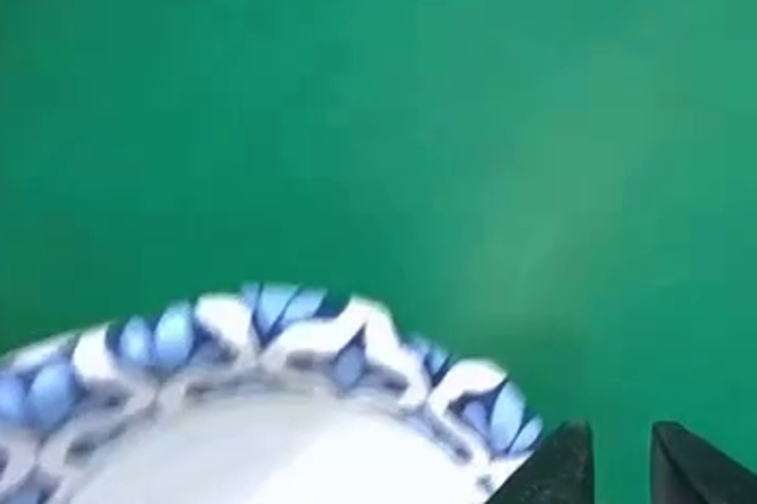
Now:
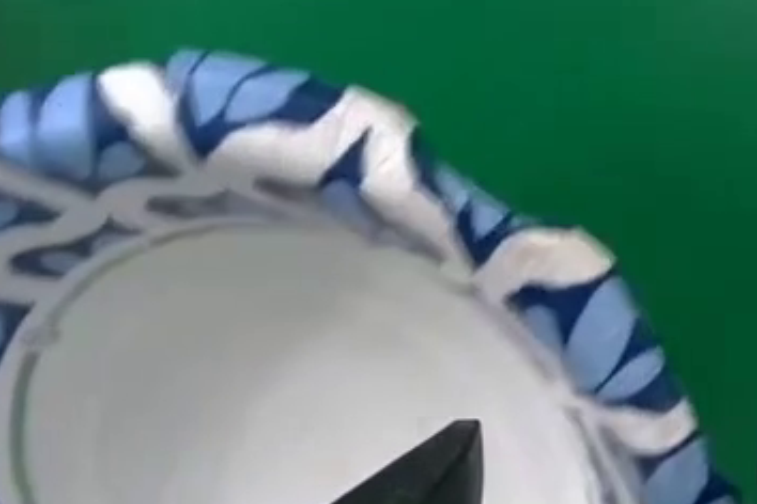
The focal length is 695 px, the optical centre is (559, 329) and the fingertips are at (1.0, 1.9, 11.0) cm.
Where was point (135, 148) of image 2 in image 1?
[215, 344]
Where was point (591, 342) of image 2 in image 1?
[503, 420]
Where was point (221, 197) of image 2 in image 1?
[239, 377]
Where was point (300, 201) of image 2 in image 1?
[312, 367]
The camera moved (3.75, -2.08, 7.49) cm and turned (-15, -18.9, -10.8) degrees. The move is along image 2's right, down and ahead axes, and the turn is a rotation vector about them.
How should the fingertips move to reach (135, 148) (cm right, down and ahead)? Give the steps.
In image 1: (215, 344)
Lens distortion: small
With the camera's turn undone = (215, 344) rotated by (15, 18.9, 10.8) degrees = (480, 125)
Disparity in x = 480 - 135 = 345 px
Pixels from centre = 480 - 559 = -79 px
Depth = (focal length * move right - pixels from centre * move ahead) / disparity = (695 * 3.75 - (-79) * 7.49) / 345 = (2606.25 - (-591.71)) / 345 = 3197.96 / 345 = 9.3 cm
Right of the camera = (x - centre x) * depth / focal length = (135 - 559) * 9.3 / 695 = -5.7 cm
Down from the camera = (y - centre y) * depth / focal length = (148 - 329) * 9.3 / 695 = -2.4 cm
From the fingertips = (right, down, depth) - fingertips = (-5.7, -2.4, 9.3) - (1.0, 1.9, 11.0) = (-6.7, -4.3, -1.7) cm
If I closed now, would that point be between the fingertips? no
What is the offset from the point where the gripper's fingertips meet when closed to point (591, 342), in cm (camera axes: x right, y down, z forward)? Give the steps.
In image 1: (503, 420)
Lens distortion: small
With the camera's turn undone = (503, 420) rotated by (15, 18.9, 10.8) degrees = (737, 246)
Disparity in x = 737 - 591 = 146 px
Pixels from centre = 737 - 559 = 178 px
Depth = (focal length * move right - pixels from centre * move ahead) / disparity = (695 * 3.75 - 178 * 7.49) / 146 = (2606.25 - 1333.22) / 146 = 1273.03 / 146 = 8.7 cm
Right of the camera = (x - centre x) * depth / focal length = (591 - 559) * 8.7 / 695 = 0.4 cm
Down from the camera = (y - centre y) * depth / focal length = (342 - 329) * 8.7 / 695 = 0.2 cm
From the fingertips = (right, down, depth) - fingertips = (0.4, 0.2, 8.7) - (1.0, 1.9, 11.0) = (-0.6, -1.7, -2.3) cm
If I closed now, would that point be between the fingertips? no
